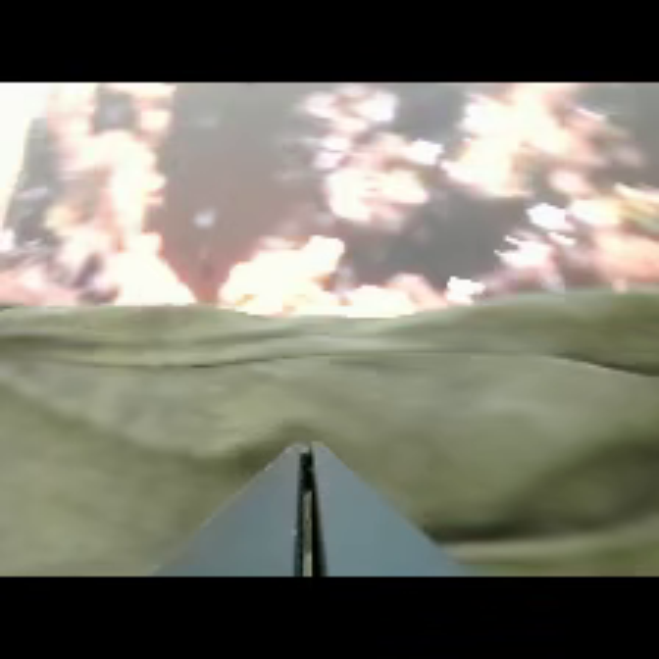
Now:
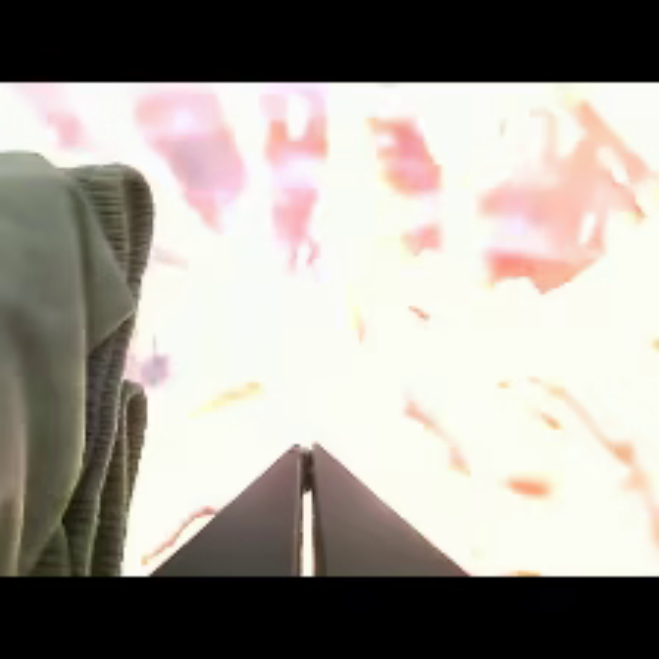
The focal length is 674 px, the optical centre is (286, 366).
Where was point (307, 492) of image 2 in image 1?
moved
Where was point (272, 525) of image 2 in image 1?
on the gripper
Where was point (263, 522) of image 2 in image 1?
on the gripper
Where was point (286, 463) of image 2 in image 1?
on the gripper
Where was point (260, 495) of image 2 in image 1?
on the gripper
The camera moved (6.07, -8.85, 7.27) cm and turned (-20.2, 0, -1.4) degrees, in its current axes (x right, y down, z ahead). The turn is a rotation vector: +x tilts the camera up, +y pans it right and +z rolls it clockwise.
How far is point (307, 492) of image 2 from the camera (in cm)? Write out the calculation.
Match in image 1: it moved, so can't triangulate
Estimated depth ≈ 14.4 cm
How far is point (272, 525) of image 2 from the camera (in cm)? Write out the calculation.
Match in image 1: it moves with the camera, so can't triangulate
Estimated depth ≈ 11.8 cm
